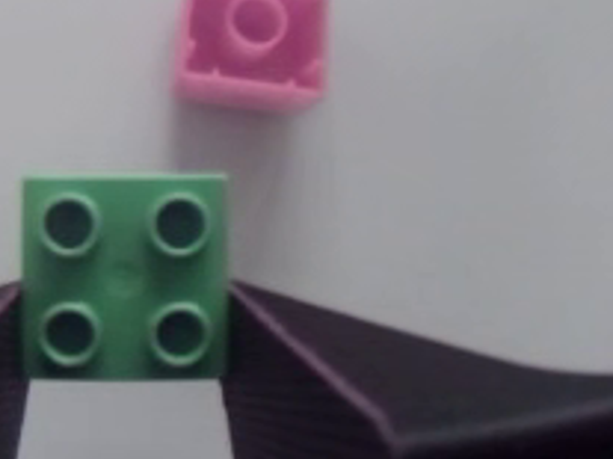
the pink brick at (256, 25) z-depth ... 14.1 cm
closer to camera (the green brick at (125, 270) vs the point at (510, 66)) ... the green brick at (125, 270)
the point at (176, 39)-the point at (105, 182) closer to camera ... the point at (105, 182)
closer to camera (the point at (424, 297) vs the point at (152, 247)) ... the point at (152, 247)
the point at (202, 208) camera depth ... 9.5 cm
